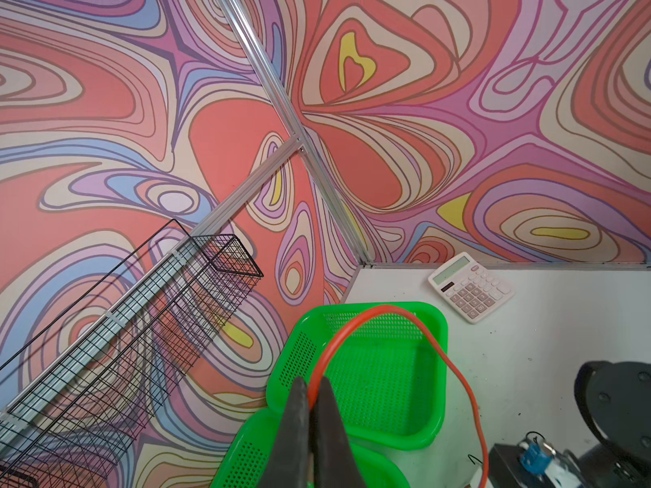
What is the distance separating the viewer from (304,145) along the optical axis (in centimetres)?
75.7

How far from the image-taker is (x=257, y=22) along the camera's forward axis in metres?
0.615

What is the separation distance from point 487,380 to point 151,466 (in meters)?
0.634

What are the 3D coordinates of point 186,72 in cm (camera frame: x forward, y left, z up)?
(55.3, 29.5, 34.0)

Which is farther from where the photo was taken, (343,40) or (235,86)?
(235,86)

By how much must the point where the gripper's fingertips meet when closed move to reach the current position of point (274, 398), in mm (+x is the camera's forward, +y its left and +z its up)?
(503, 106, -267)

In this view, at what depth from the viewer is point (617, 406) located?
0.204 m

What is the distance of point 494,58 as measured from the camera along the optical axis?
482 mm

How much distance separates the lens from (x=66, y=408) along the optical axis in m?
0.388

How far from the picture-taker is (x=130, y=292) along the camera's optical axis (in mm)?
431

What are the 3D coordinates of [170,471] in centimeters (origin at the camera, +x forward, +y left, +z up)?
(50.1, 29.4, -40.0)

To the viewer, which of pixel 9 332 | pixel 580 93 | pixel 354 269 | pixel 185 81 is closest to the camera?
pixel 9 332

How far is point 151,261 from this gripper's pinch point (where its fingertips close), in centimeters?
51.7

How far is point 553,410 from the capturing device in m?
0.463

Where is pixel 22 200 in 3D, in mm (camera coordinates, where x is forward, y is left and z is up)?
(372, 449, 60)

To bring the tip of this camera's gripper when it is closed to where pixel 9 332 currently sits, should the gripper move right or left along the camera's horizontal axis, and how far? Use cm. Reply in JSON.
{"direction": "left", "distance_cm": 44.1}

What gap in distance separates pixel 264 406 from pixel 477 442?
446 mm

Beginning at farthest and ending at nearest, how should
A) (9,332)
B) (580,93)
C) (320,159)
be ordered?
(320,159), (580,93), (9,332)

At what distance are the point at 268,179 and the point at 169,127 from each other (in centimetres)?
25.0

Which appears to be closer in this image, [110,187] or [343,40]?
[110,187]

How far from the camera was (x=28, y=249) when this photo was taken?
37.6cm

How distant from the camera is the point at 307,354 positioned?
2.372 feet

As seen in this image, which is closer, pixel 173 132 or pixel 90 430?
pixel 90 430

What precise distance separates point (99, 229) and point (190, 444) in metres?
0.423

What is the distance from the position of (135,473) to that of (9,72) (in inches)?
24.86

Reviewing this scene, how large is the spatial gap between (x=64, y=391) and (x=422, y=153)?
789 mm

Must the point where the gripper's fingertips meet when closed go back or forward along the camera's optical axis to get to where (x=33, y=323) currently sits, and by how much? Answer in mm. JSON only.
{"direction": "forward", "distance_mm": 282}
